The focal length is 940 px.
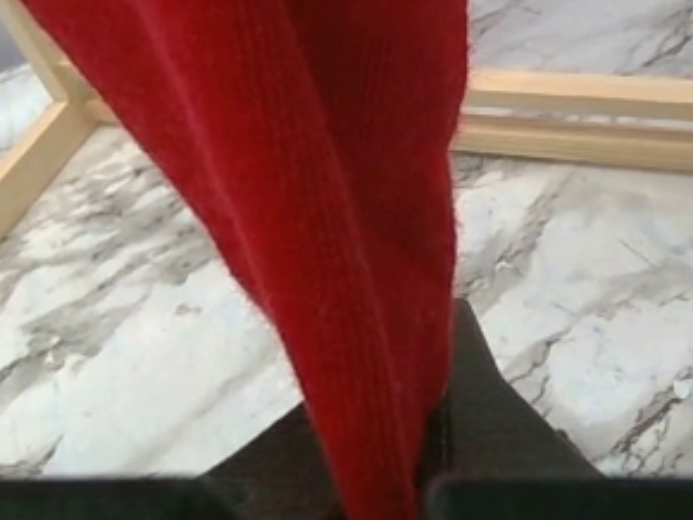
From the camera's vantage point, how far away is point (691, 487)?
33 millimetres

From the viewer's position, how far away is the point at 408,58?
0.084 m

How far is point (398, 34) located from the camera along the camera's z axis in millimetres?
82

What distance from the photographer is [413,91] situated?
0.281 ft

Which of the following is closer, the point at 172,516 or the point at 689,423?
the point at 172,516

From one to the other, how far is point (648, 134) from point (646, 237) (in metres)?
0.045

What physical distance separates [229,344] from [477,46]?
204 millimetres

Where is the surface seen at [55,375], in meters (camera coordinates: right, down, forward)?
(-0.119, 0.048, 0.413)

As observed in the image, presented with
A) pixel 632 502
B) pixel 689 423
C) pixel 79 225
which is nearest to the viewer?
pixel 632 502

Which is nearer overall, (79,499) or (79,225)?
(79,499)

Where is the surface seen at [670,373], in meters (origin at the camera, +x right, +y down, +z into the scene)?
(0.115, 0.041, 0.323)

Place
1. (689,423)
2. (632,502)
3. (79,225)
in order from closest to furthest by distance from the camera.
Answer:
(632,502) < (689,423) < (79,225)

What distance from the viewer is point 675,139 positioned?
37.0 centimetres

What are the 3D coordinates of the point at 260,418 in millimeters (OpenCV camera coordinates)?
(-31, 60, 366)

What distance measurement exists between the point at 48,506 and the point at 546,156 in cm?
38.6

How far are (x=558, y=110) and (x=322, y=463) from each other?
1.042 ft

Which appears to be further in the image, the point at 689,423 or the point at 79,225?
the point at 79,225

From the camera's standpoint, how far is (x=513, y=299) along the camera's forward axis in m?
0.366

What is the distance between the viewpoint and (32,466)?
1.261 ft

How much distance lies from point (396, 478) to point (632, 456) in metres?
0.251

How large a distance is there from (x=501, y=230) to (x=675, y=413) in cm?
11.3

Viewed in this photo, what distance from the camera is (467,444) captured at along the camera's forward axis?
0.088 metres

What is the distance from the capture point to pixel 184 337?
40.5 centimetres
